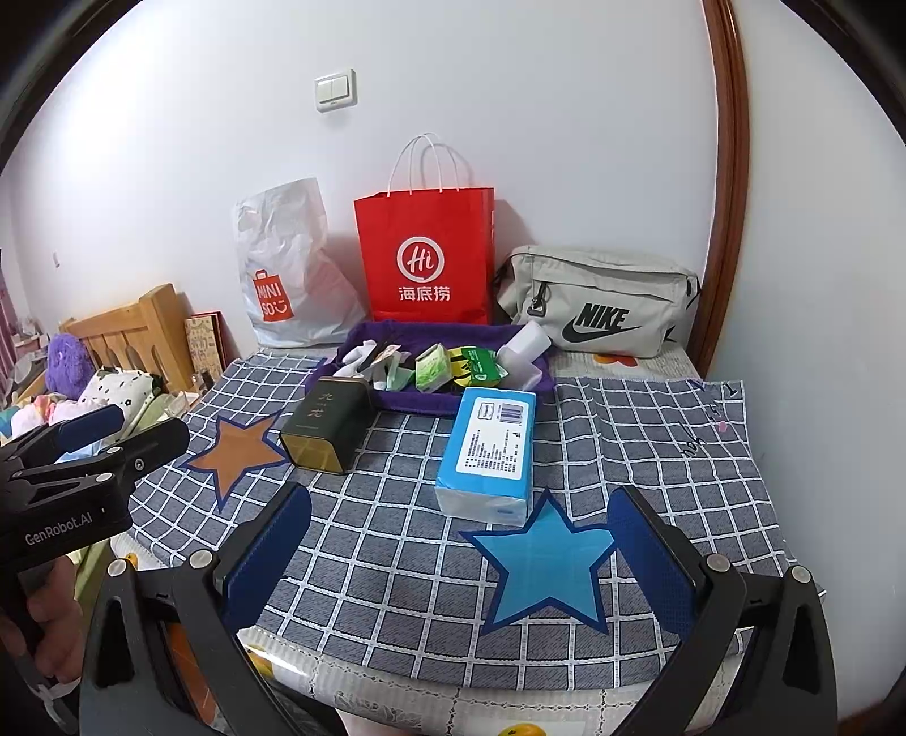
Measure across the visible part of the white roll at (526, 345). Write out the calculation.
True size ≈ 5.5 cm
Edges: (518, 355), (542, 329)
Size in the image = √((542 - 518)² + (355 - 329)²) = 35 px
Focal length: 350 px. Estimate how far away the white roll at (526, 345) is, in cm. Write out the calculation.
Depth = focal length · true size / size in the image = 350 · 5.5 / 35 = 55.0 cm
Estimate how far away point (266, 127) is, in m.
0.53
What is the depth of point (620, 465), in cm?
38.3
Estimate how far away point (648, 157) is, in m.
0.50
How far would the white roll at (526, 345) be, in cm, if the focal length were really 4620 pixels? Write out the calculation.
Depth = focal length · true size / size in the image = 4620 · 5.5 / 35 = 726.0 cm
